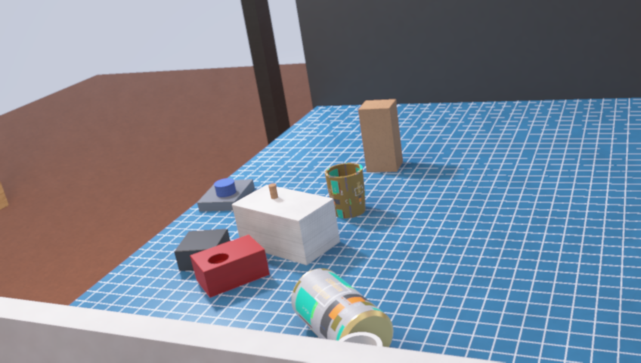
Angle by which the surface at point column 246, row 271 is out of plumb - 0°
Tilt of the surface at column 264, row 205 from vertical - 90°
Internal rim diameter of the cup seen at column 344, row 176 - 0.05 metres
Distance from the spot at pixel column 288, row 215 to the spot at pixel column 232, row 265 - 0.10 metres
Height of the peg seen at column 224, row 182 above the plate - 0.02 metres
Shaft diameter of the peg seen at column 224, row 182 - 0.04 metres
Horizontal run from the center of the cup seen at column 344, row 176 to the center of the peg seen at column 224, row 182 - 0.23 metres
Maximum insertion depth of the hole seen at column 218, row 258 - 0.01 metres
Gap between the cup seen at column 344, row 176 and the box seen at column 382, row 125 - 0.13 metres
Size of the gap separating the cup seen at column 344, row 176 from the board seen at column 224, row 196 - 0.17 metres
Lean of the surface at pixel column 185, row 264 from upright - 0°
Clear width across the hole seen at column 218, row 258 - 0.03 metres
